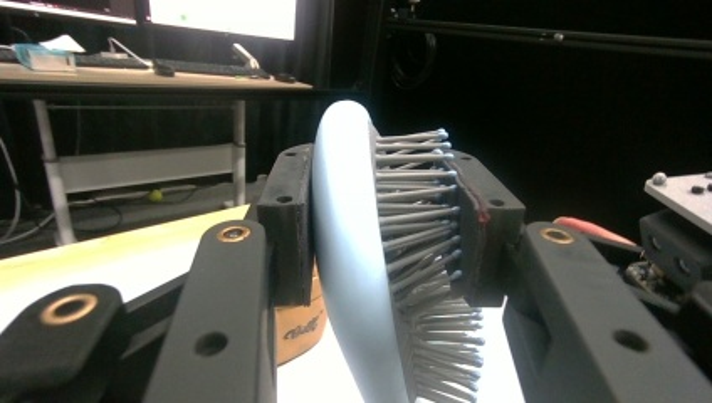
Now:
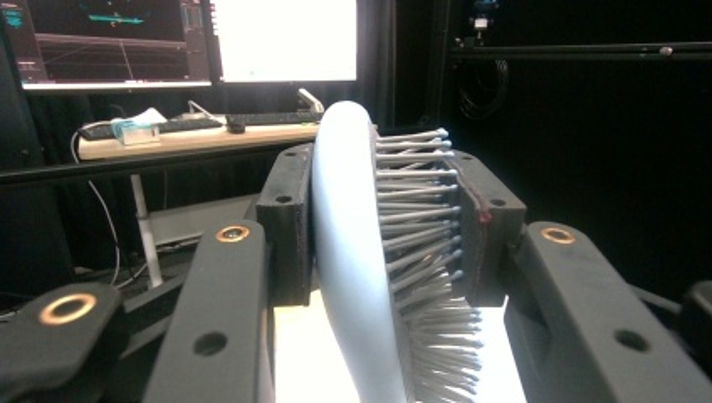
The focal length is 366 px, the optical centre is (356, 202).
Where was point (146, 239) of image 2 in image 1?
[55, 184]
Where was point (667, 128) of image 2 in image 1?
[556, 104]
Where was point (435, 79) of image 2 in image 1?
[370, 46]
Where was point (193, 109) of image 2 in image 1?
[115, 49]
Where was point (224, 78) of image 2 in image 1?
[151, 18]
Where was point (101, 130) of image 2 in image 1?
[1, 53]
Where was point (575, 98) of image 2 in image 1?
[489, 73]
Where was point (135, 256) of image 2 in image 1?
[39, 208]
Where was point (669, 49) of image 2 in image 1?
[560, 36]
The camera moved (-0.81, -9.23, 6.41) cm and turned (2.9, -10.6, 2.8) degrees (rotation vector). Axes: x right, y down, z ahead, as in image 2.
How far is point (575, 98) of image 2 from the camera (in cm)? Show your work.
In image 1: (489, 73)
Lens distortion: small
Corrected for the turn = (489, 73) rotated by (-2.9, 10.6, -2.8) degrees = (562, 75)
Disparity in y = 75 - 98 = -23 px
Pixels from centre = 75 - 202 = -127 px
Depth = (focal length · move down - pixels from centre · move ahead) / disparity = (366 · (-9.23) - (-127) · 6.41) / (-23) = (-3378.18 - (-814.07)) / (-23) = -2564.11 / (-23) = 111.5 cm
